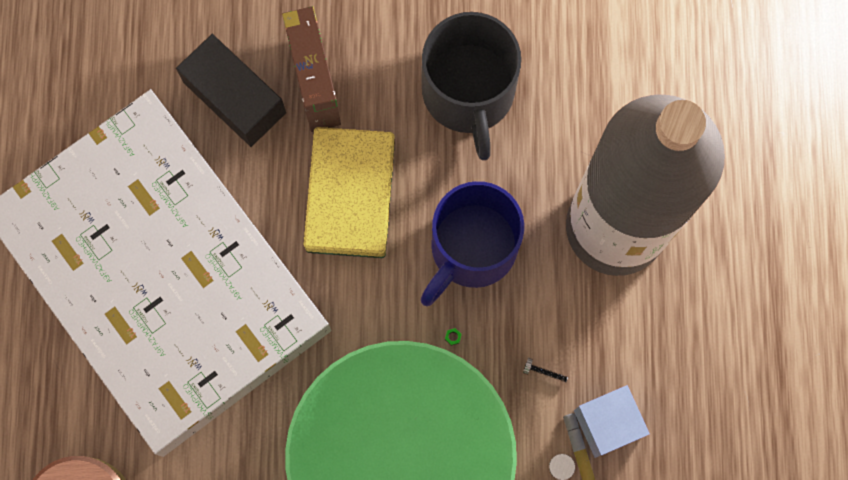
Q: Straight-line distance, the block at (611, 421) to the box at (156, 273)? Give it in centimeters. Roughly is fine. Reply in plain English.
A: Close to 39 centimeters.
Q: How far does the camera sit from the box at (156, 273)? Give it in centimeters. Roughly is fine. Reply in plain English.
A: About 116 centimeters.
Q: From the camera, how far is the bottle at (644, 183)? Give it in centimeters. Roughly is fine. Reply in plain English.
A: Depth: 95 centimeters.
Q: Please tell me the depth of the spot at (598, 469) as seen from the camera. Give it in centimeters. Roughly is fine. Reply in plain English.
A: It's 116 centimeters away.
